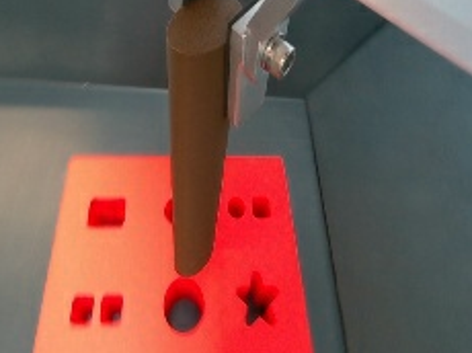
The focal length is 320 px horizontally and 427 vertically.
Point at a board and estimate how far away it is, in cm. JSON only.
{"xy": [134, 271], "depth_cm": 28.8}
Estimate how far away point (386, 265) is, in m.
0.31
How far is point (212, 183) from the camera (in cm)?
16.8
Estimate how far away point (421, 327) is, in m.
0.27
